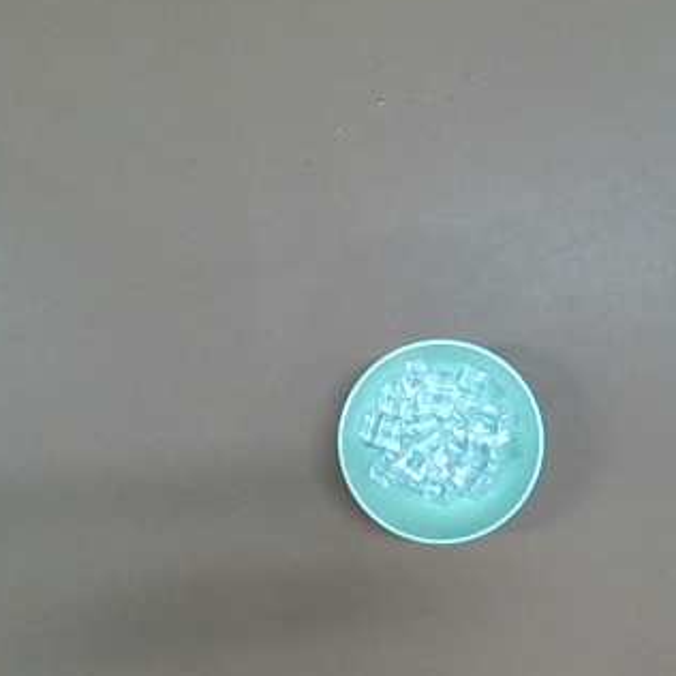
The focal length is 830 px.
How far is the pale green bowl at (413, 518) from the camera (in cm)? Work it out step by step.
Actual span ≈ 13.7 cm
Edge pixels: (440, 341), (440, 544)
Span in pixels = 544 − 341 = 203 px
Depth = focal length × actual span / span in pixels = 830 × 13.7 / 203 = 56.0 cm
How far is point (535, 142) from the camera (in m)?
0.569
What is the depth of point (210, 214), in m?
0.573
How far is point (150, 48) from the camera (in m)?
0.557
